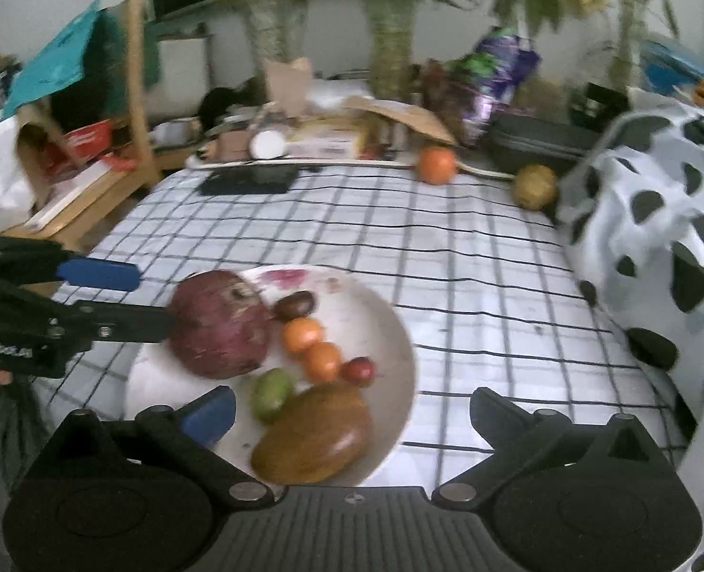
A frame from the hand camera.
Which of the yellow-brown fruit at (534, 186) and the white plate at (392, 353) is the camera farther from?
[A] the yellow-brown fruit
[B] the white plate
A
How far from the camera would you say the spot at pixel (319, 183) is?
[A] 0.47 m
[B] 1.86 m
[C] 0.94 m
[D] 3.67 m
A
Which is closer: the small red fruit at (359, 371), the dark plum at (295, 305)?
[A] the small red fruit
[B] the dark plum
A
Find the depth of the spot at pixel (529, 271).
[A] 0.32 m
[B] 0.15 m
A
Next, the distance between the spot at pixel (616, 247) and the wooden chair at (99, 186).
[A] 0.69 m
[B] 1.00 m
B
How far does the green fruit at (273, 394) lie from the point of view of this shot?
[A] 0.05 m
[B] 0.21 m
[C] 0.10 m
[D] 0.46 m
B
